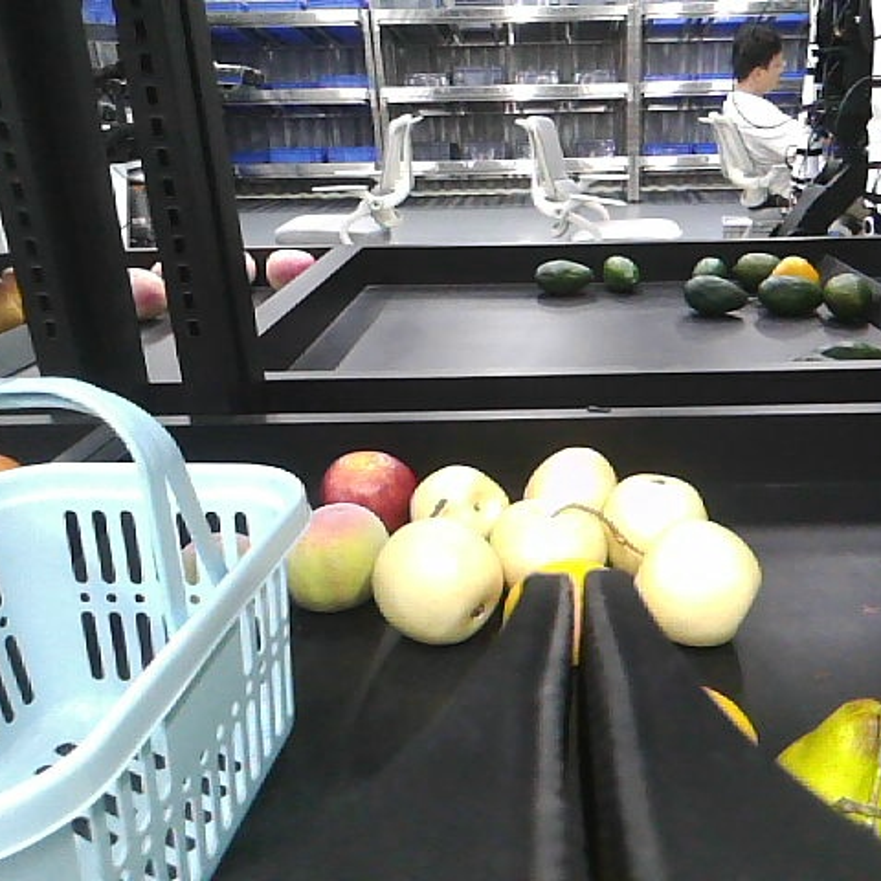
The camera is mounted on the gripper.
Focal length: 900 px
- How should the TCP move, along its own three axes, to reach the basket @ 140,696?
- Go 15.1 cm left, 13.9 cm down and 16.7 cm forward.
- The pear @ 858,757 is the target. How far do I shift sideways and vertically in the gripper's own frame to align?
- To center the pear @ 858,757 on the tool axis, the gripper moves 12.8 cm right and 21.3 cm down.
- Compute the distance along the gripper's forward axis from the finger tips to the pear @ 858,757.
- 21.6 cm along the approach axis.
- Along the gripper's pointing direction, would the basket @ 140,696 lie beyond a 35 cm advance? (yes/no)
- no
